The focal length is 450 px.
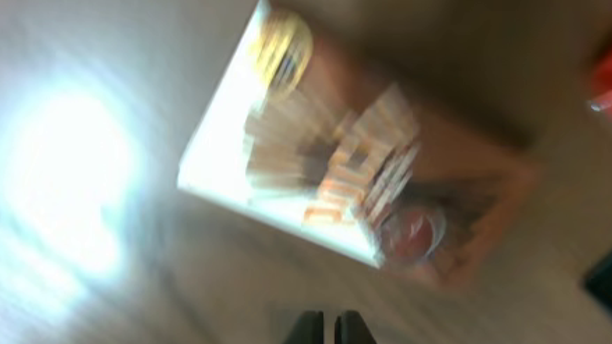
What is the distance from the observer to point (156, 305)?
0.232m

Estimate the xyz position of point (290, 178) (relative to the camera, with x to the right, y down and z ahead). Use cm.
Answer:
(-0.6, 0.3, 19.4)

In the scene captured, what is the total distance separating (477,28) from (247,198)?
13.1 cm

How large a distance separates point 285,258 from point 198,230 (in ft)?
0.149

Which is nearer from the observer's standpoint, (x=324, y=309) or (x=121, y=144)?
(x=121, y=144)

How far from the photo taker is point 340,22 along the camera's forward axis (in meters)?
0.199

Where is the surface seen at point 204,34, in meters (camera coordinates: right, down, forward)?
(-0.043, -0.058, 0.194)

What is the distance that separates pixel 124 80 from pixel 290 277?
123mm

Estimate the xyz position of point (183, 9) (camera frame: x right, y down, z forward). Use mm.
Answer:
(-51, -68, 190)

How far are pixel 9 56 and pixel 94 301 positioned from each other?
119 millimetres

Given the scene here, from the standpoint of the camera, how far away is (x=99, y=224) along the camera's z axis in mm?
215

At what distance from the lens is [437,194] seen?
204 millimetres

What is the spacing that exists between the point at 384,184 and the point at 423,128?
3.0cm

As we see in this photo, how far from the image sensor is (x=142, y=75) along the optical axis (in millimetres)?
197

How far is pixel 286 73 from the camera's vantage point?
7.08 inches

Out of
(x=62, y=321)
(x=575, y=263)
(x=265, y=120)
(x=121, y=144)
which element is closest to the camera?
(x=265, y=120)

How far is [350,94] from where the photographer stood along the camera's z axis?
185mm

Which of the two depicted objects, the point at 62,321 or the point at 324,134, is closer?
the point at 324,134

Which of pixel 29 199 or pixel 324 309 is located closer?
pixel 29 199

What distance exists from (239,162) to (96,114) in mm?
67

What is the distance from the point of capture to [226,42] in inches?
7.72

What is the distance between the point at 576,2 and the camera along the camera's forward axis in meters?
0.207

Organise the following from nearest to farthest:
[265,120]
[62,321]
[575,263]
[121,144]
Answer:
[265,120], [121,144], [62,321], [575,263]
